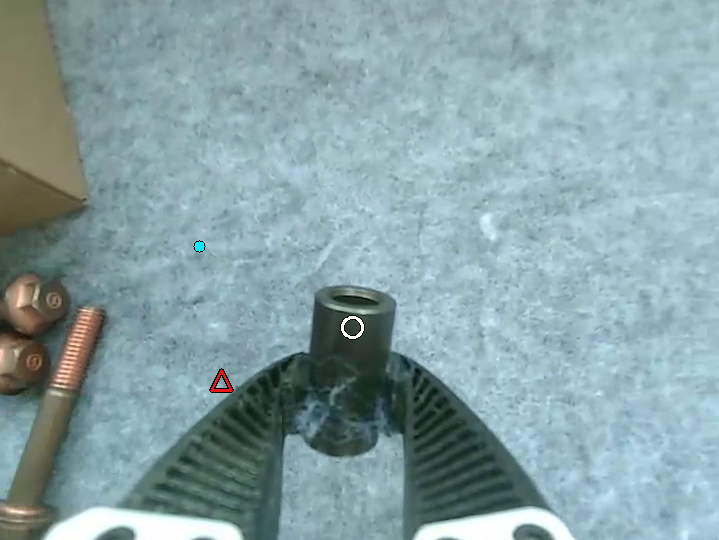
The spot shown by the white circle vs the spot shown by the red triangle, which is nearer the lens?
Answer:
The spot shown by the white circle.
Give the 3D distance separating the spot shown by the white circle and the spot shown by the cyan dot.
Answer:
Approximately 94 millimetres.
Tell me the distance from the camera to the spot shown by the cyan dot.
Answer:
Approximately 179 millimetres.
